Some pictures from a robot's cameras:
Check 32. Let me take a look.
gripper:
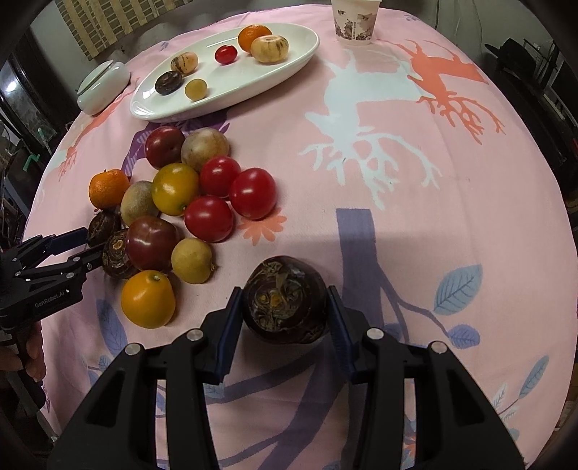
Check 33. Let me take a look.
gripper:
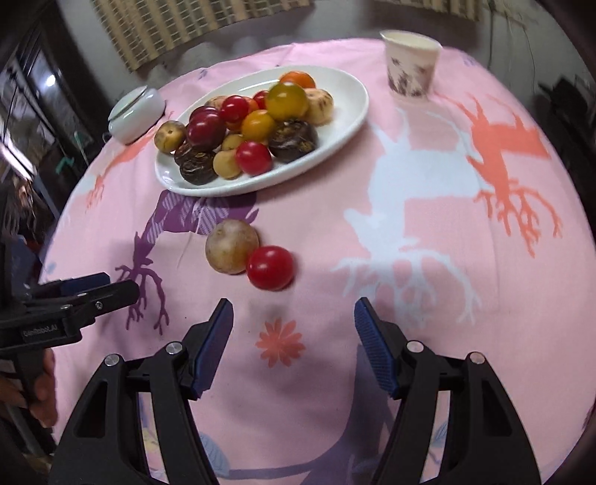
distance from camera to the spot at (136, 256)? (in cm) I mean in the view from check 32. 12.3
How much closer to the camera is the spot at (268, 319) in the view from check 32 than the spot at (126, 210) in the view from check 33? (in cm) 14.7
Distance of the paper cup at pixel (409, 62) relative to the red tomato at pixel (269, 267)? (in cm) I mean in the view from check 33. 25.5
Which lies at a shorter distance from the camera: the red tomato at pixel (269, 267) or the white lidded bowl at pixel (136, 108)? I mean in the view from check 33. red tomato
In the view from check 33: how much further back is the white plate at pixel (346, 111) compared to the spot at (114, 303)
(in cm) 9.5
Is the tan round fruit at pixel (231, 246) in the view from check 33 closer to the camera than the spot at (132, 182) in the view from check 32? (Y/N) Y
